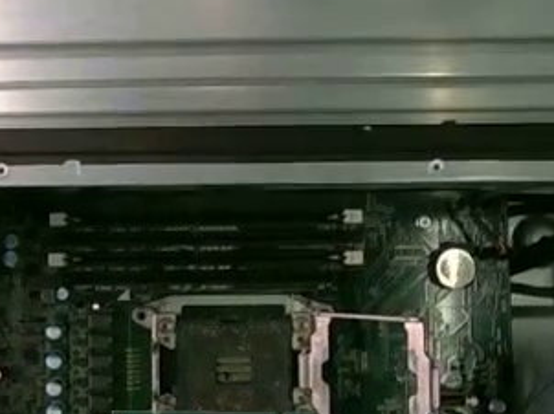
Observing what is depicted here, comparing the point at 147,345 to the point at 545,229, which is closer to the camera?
the point at 147,345

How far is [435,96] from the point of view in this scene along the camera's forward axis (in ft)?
1.375

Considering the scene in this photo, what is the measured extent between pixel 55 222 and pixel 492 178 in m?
0.209

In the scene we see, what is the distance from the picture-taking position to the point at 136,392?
0.367 meters

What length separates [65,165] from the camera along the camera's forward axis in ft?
0.737

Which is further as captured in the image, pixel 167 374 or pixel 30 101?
pixel 30 101

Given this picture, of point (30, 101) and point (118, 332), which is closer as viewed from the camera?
point (118, 332)

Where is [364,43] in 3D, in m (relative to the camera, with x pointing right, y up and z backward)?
(0.047, 0.091, -0.417)

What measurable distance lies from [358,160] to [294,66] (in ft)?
0.618

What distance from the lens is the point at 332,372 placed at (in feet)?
1.241

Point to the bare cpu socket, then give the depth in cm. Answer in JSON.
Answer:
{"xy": [232, 363], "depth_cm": 37.2}

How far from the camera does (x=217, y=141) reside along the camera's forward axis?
0.755ft

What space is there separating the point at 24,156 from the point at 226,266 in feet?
0.551

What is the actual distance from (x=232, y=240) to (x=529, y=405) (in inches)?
7.02

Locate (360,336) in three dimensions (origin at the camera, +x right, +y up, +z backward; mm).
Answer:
(42, -66, -383)

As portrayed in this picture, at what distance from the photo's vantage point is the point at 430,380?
0.333 m

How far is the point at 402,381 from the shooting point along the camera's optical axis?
385 mm

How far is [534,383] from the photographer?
40.4 centimetres
